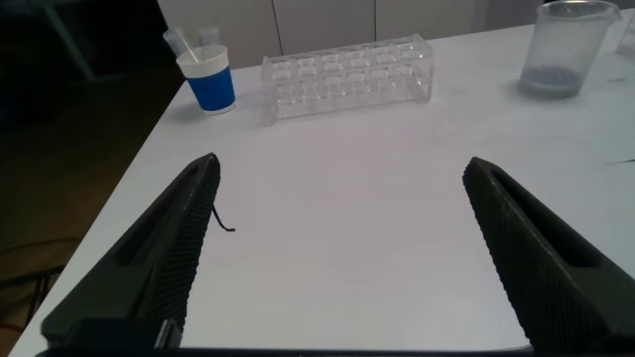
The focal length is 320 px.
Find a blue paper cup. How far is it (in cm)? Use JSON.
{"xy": [208, 75], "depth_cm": 48.0}
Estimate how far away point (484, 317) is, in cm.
23.4
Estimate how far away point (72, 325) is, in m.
0.061
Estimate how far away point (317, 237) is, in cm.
31.1
